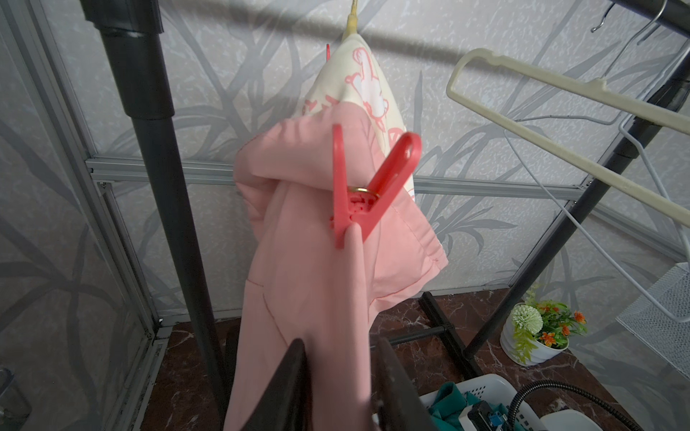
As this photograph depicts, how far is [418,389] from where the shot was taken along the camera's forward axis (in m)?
0.575

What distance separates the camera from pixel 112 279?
0.482 meters

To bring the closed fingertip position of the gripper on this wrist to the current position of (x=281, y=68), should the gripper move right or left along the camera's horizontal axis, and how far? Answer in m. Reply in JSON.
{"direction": "left", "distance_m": 0.103}

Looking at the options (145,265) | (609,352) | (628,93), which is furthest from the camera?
(609,352)

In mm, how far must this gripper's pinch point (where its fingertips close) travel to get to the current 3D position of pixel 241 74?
430

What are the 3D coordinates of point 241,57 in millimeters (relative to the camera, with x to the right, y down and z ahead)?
(-161, -231, 381)

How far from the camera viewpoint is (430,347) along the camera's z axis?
2.188ft

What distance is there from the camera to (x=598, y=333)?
72.0 cm

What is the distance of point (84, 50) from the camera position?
0.332 meters

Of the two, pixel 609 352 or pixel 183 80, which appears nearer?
pixel 183 80

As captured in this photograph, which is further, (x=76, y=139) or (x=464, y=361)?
(x=464, y=361)

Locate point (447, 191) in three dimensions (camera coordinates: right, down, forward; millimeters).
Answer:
(254, -51, 590)

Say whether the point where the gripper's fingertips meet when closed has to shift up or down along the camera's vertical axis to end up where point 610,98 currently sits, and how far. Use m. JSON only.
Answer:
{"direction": "up", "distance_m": 0.163}

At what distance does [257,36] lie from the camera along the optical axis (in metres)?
0.372

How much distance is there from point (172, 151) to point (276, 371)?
0.538ft

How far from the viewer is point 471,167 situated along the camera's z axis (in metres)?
0.615

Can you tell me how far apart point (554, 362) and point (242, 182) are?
37.64 inches

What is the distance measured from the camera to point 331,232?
0.116 metres

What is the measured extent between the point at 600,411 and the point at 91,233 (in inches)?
46.79

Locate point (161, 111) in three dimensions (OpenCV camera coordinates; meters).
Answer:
(-0.116, -0.062, 0.155)

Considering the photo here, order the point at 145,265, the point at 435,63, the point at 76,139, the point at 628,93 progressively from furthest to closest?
the point at 628,93 > the point at 145,265 > the point at 435,63 > the point at 76,139

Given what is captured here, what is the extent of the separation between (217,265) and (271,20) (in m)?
0.487

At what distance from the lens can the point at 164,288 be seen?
57.4cm

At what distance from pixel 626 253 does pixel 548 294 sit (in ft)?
0.837

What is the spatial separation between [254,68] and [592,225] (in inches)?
39.20

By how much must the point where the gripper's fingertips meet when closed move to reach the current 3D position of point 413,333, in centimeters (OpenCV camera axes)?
(18.7, 25.1, 55.6)

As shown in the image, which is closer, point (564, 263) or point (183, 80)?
point (183, 80)
